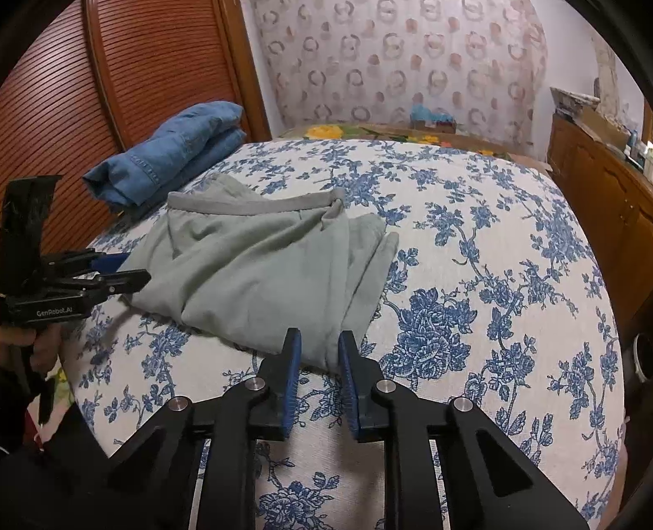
1. Camera distance of the spot at pixel (342,460)?
Options: 0.348 m | 0.092 m | 0.179 m
0.092 m
2. What's the as-the-crow-flies distance from the spot at pixel (257,154) to the spot at pixel (260,219)?
Options: 0.258 m | 0.122 m
0.258 m
3. I need the depth offset of the spot at pixel (135,160) relative to the spot at pixel (260,219), please.
Options: 0.071 m | 0.047 m | 0.168 m | 0.109 m
0.071 m
4. How much extra depth does the spot at pixel (257,154) have over the spot at pixel (213,344)?
Options: 0.244 m | 0.389 m
0.244 m
5. Tell me the distance between the camera and the spot at pixel (348,75).
Options: 1.060 m | 1.601 m
1.601 m
6. what's the real distance the spot at pixel (213,344) to the spot at pixel (377,307)
Options: 0.050 m | 0.106 m | 0.470 m | 0.224 m
0.106 m
7. At what distance from the camera does the spot at pixel (377,307) appear?
Options: 0.562 m | 0.077 m | 0.290 m | 0.150 m
0.150 m
